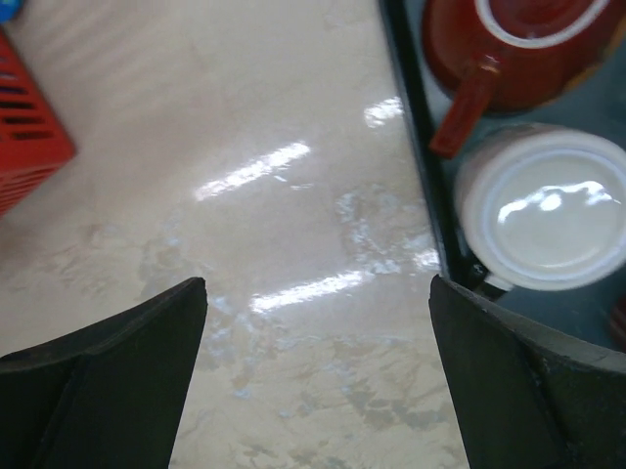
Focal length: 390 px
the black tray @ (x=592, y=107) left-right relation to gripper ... Right
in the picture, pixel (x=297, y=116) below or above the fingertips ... Above
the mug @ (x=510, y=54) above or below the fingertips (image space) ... Above
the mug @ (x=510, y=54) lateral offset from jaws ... Right 9.2 cm
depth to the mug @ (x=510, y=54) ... 18.2 cm
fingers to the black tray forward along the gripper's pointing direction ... 13.9 cm
